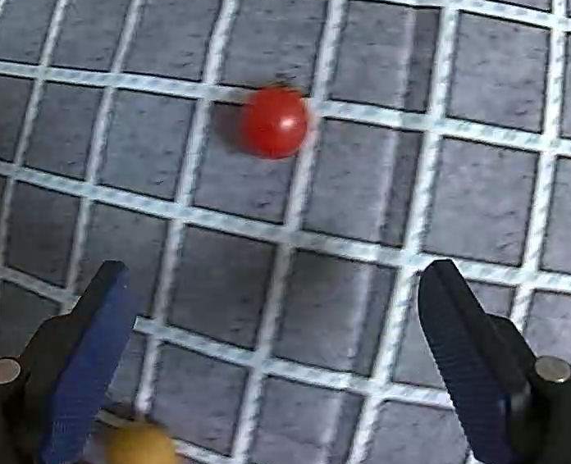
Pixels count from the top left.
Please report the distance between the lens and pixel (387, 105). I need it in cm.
I'd say 15.7 cm.
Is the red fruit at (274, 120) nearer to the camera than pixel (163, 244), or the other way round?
The closer one is the red fruit at (274, 120).
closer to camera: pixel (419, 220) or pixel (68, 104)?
pixel (419, 220)
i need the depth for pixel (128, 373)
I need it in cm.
Pixel (128, 373) sits about 17.9 cm away.
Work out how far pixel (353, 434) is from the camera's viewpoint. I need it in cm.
Looks like 16.0 cm.
